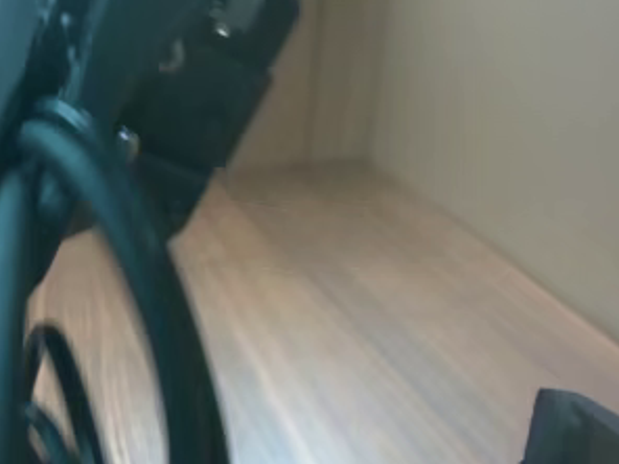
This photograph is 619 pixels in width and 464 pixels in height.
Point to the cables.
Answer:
(155, 302)

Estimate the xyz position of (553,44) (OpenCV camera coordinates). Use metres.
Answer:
(0.268, -0.210, 0.780)

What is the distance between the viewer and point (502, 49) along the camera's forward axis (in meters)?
0.85

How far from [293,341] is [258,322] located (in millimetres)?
48

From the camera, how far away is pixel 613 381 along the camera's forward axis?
0.72 meters

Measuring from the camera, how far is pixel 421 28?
98.4 cm

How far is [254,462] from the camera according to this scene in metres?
0.58

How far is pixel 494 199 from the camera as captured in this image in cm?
91.5

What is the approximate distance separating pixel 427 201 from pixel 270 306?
36.5 centimetres

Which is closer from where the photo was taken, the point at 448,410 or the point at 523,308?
the point at 448,410

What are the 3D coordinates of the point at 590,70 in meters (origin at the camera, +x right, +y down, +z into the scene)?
(0.292, -0.171, 0.742)

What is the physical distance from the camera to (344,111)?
112.5 centimetres

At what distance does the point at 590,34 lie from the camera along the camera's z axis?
0.73 m

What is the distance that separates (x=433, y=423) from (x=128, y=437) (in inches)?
10.70

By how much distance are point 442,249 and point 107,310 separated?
1.435ft

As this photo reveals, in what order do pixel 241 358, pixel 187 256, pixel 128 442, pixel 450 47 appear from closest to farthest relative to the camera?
pixel 128 442 < pixel 241 358 < pixel 187 256 < pixel 450 47

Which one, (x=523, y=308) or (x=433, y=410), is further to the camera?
(x=523, y=308)

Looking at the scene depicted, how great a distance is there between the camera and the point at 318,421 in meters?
0.63
